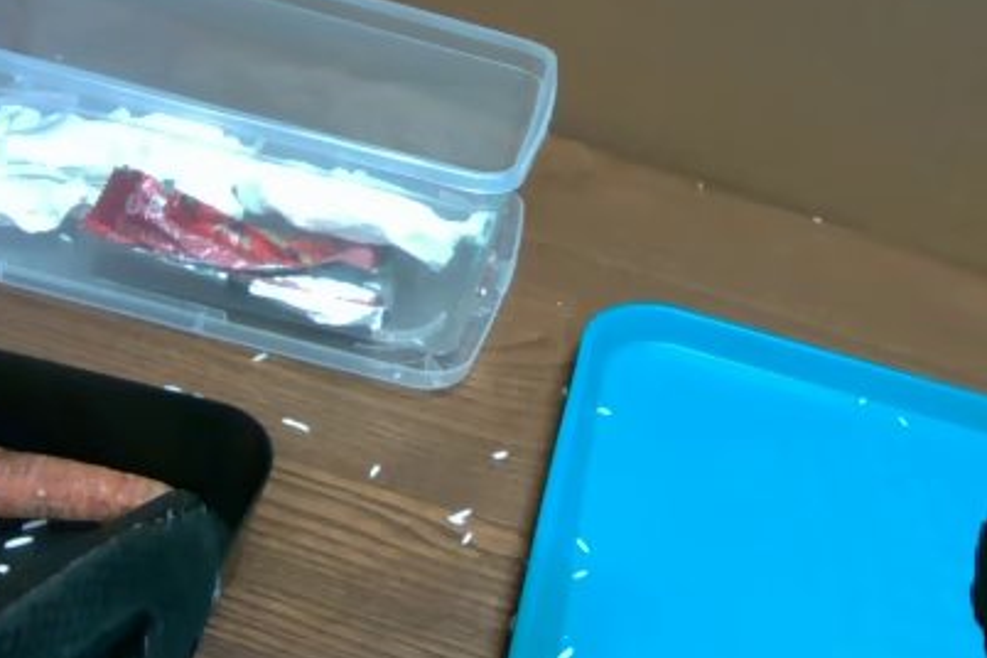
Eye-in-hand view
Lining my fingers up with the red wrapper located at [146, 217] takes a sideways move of 188 mm left.
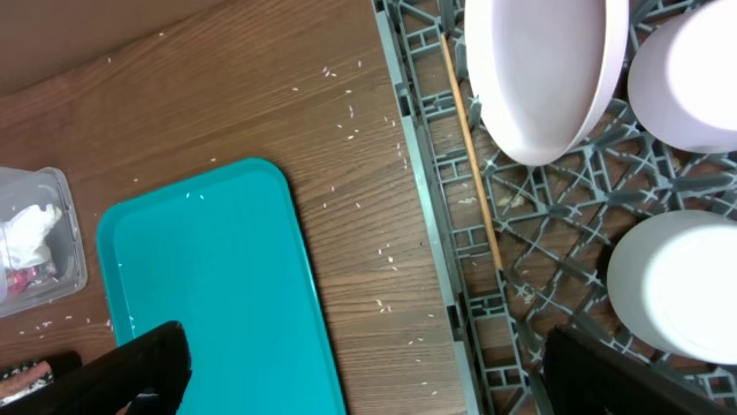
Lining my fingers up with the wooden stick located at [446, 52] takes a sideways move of 80 mm right.
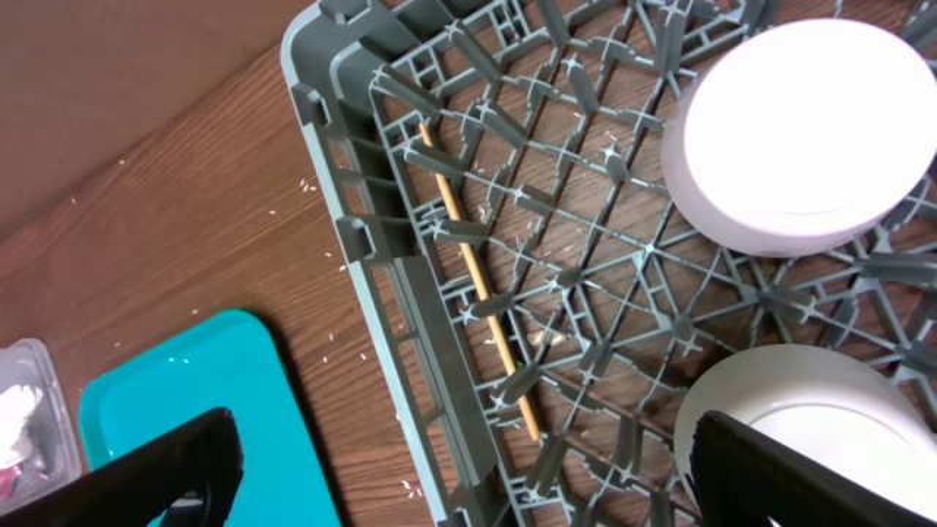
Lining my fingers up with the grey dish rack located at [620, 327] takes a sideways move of 104 mm right.
